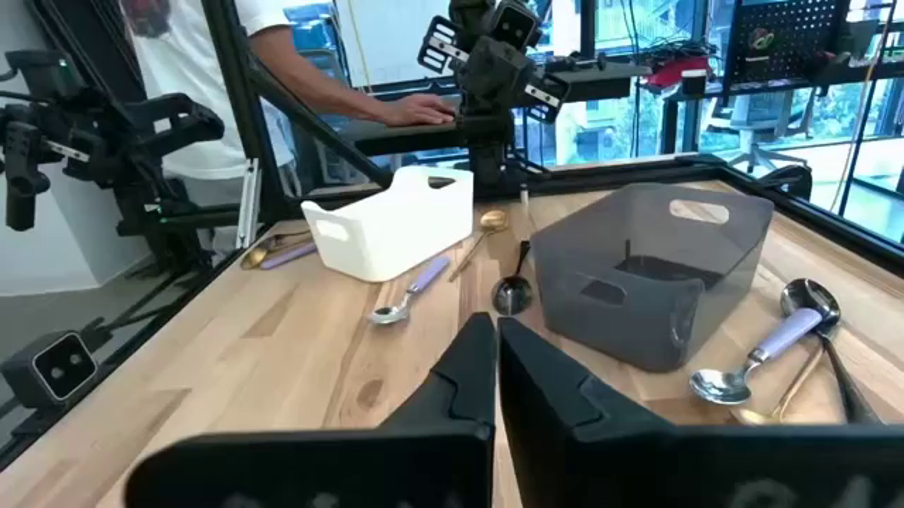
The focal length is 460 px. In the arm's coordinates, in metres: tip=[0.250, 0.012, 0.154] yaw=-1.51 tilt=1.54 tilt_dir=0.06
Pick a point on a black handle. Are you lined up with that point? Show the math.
Black handle: pixel (858, 411)
Where the gripper would land if lowered straight down: below the picture
Error right in the picture ≈ 0.225 m
Error up in the picture ≈ 0.133 m
Picture right, in the arm's axes = (cos(yaw), sin(yaw)) = (cos(-1.51), sin(-1.51)) = (0.061, -0.998)
Picture up, in the arm's axes = (-sin(yaw), cos(yaw)) = (0.998, 0.061)
Move = error right · picture right + error up · picture up = 0.225 · (0.061, -0.998) + 0.133 · (0.998, 0.061) = (0.146, -0.216) m
Target = tip + move = (0.250, 0.012) + (0.146, -0.216) = (0.396, -0.204) m
Distance to move = √(0.146² + (-0.216)²) = 0.261 m
Lined up (within 0.02 m)? 0.261 ≥ 0.02, so no
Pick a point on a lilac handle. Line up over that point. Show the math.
Lilac handle: pixel (798, 323)
Where the gripper would land if lowered straight down: below the picture
Error right in the picture ≈ 0.238 m
Error up in the picture ≈ 0.210 m
Picture right, in the arm's axes = (cos(yaw), sin(yaw)) = (cos(-1.51), sin(-1.51)) = (0.061, -0.998)
Picture up, in the arm's axes = (-sin(yaw), cos(yaw)) = (0.998, 0.061)
Move = error right · picture right + error up · picture up = 0.238 · (0.061, -0.998) + 0.210 · (0.998, 0.061) = (0.224, -0.225) m
Target = tip + move = (0.250, 0.012) + (0.224, -0.225) = (0.474, -0.213) m
Distance to move = √(0.224² + (-0.225)²) = 0.317 m
Lined up already (within 0.02 m)? 0.317 ≥ 0.02, so no
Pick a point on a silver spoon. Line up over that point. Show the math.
Silver spoon: pixel (805, 295)
Where the gripper would land if lowered straight down: below the picture
Error right in the picture ≈ 0.260 m
Error up in the picture ≈ 0.237 m
Picture right, in the arm's axes = (cos(yaw), sin(yaw)) = (cos(-1.51), sin(-1.51)) = (0.061, -0.998)
Picture up, in the arm's axes = (-sin(yaw), cos(yaw)) = (0.998, 0.061)
Move = error right · picture right + error up · picture up = 0.260 · (0.061, -0.998) + 0.237 · (0.998, 0.061) = (0.252, -0.245) m
Target = tip + move = (0.250, 0.012) + (0.252, -0.245) = (0.502, -0.233) m
Distance to move = √(0.252² + (-0.245)²) = 0.351 m
Lined up already (within 0.02 m)? 0.351 ≥ 0.02, so no
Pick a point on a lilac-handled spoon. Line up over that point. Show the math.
Lilac-handled spoon: pixel (387, 315)
Where the gripper would land if lowered straight down: below the picture
Error right in the picture ≈ -0.095 m
Error up in the picture ≈ 0.291 m
Picture right, in the arm's axes = (cos(yaw), sin(yaw)) = (cos(-1.51), sin(-1.51)) = (0.061, -0.998)
Picture up, in the arm's axes = (-sin(yaw), cos(yaw)) = (0.998, 0.061)
Move = error right · picture right + error up · picture up = -0.095 · (0.061, -0.998) + 0.291 · (0.998, 0.061) = (0.285, 0.113) m
Target = tip + move = (0.250, 0.012) + (0.285, 0.113) = (0.535, 0.125) m
Distance to move = √(0.285² + 0.113²) = 0.307 m
Lined up already (within 0.02 m)? 0.307 ≥ 0.02, so no
